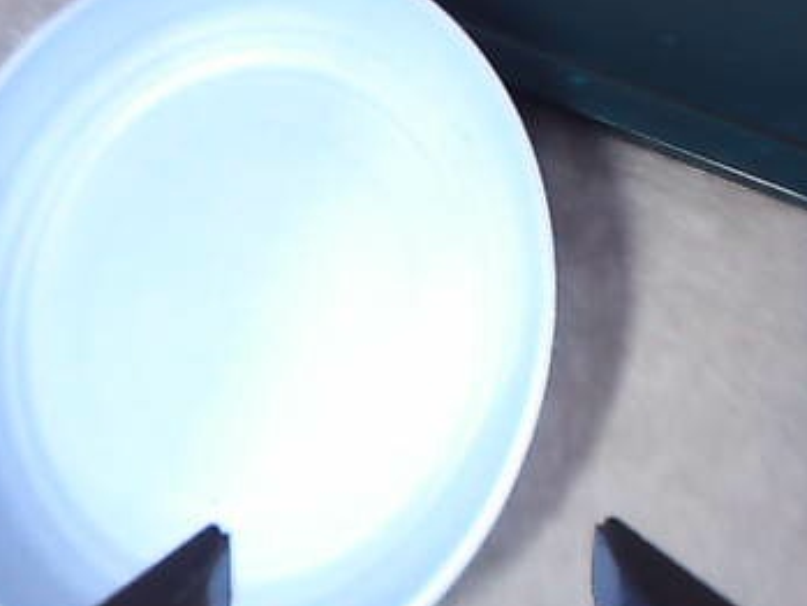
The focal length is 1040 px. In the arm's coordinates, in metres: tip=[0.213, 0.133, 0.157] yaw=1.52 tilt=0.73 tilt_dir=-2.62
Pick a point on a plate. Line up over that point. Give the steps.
Plate: pixel (227, 285)
Spot straight below the gripper: (658, 555)
Offset right in the picture: about -0.118 m
Offset up in the picture: about 0.073 m
Picture right, in the arm's axes = (cos(yaw), sin(yaw)) = (cos(1.52), sin(1.52)) = (0.051, 0.999)
Picture up, in the arm's axes = (-sin(yaw), cos(yaw)) = (-0.999, 0.051)
Move = offset right * picture right + offset up * picture up = -0.118 * (0.051, 0.999) + 0.073 * (-0.999, 0.051) = (-0.079, -0.114) m
New position = tip + move = (0.213, 0.133) + (-0.079, -0.114) = (0.134, 0.019) m
Distance to move = sqrt((-0.079)^2 + (-0.114)^2) = 0.139 m
Lined up before moving (within 0.02 m)? 0.139 >= 0.02, so no
